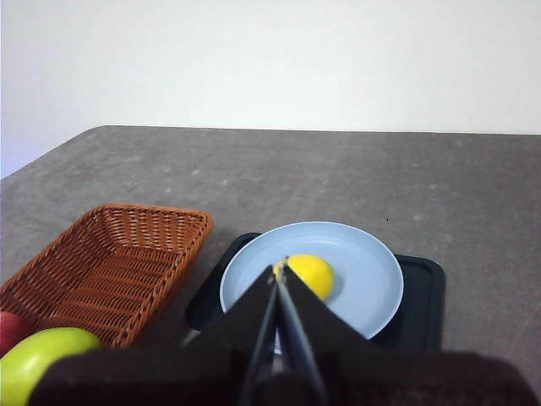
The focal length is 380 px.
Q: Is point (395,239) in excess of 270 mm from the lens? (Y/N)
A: Y
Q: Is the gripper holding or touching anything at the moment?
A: Its tips are right at the yellow fruit, but I can't tell whether they are gripping it.
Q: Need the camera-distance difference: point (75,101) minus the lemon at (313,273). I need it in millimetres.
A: 605 mm
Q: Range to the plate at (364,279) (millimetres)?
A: 431 mm
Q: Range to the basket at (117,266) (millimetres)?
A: 511 mm
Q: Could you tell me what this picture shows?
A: A gripper reaches over a grey surface toward a yellow, lemon-like fruit on a light blue plate set on a dark tray, with a brown woven basket and red and green fruit to the left.
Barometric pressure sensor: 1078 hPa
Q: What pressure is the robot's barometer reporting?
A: 1078 hPa
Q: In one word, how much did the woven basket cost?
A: Unknown
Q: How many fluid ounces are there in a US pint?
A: 16 fluid ounces
